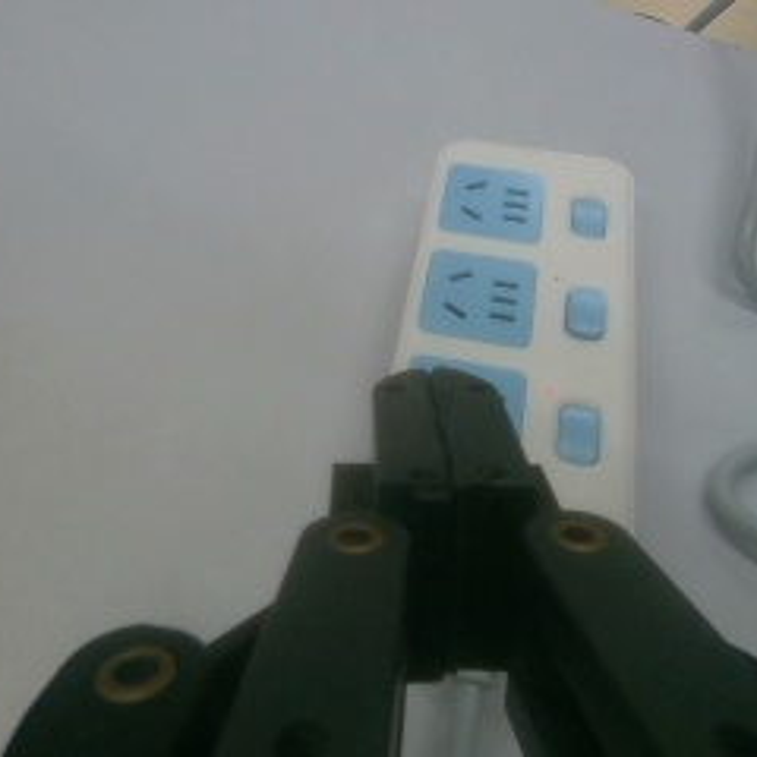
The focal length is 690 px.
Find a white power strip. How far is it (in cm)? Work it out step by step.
Pixel: (518, 301)
Edge pixels: (403, 329), (633, 336)
Size in the image = √((633 − 403)² + (336 − 329)²) = 230 px
Physical size ≈ 7.0 cm
Depth = focal length × physical size / size in the image = 690 × 7.0 / 230 = 21.0 cm
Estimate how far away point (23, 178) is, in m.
0.279
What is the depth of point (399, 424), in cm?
10.3
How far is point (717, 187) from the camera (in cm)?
27.9
